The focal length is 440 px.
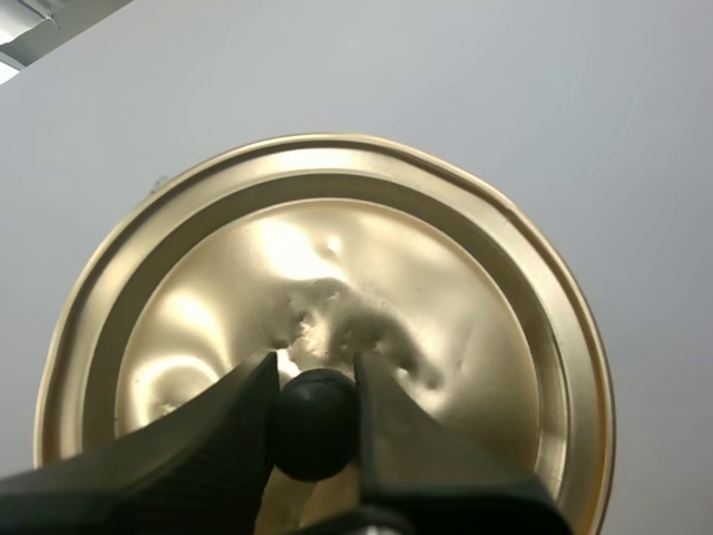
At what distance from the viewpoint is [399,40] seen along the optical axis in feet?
1.052

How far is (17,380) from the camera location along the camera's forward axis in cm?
28.8

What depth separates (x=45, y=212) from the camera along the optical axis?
0.311m

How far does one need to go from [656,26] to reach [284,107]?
10.78 inches

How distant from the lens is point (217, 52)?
33.0 cm

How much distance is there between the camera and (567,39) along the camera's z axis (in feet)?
1.019

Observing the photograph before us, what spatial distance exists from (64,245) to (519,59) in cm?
35.1

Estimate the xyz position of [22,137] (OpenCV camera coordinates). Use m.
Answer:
(-0.259, -0.098, 0.325)

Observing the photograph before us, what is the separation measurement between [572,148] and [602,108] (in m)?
0.038

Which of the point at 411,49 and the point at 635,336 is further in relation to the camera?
the point at 411,49

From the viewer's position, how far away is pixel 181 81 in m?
0.326

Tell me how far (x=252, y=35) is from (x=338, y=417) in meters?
0.317

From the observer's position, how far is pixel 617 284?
0.885 feet

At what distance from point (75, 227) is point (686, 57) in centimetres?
44.9

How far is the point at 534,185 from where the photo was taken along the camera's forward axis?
0.945 feet

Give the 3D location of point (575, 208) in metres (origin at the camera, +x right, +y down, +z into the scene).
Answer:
(0.139, -0.038, 0.283)

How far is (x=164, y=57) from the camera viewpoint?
332 millimetres

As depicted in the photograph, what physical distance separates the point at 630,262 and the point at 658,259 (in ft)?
0.061

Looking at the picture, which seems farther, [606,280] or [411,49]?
[411,49]

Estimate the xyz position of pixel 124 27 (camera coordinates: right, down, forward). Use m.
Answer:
(-0.191, -0.191, 0.342)

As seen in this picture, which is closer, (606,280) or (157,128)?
(606,280)
